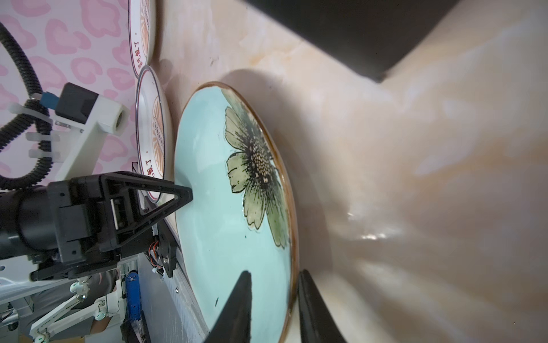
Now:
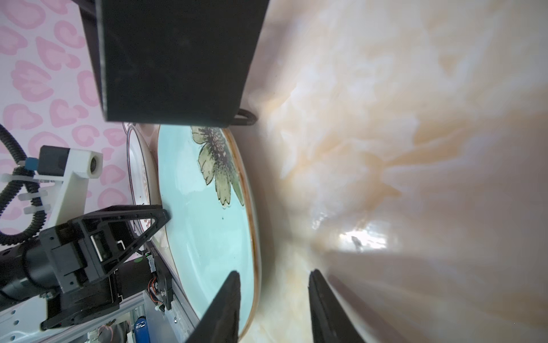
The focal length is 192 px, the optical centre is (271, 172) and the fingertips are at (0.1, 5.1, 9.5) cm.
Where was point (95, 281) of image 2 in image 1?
[105, 249]
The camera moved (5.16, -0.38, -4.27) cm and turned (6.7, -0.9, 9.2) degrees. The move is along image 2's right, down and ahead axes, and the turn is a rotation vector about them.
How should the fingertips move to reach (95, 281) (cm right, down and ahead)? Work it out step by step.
In image 1: (105, 249)
Lens distortion: small, but non-square pixels can throw off triangulation
Estimated depth ~ 20.2 cm
Right of the camera ~ -18.6 cm
Down from the camera ~ 10.7 cm
Offset = (right, down, depth) - fingertips = (-18.6, 10.7, 20.2) - (0.1, 5.1, 9.5) = (-18.7, 5.6, 10.7) cm
Between the fingers? no
